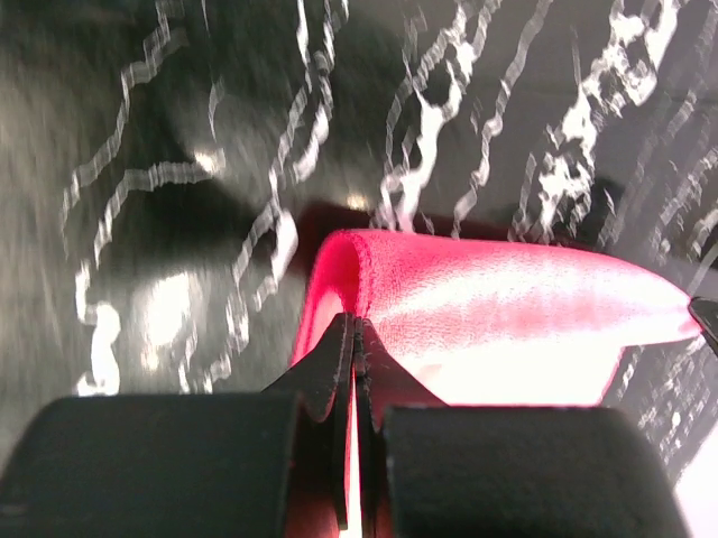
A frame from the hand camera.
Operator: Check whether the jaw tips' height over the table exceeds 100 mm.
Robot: no
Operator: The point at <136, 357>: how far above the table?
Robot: approximately 0 mm
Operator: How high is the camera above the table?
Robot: approximately 159 mm
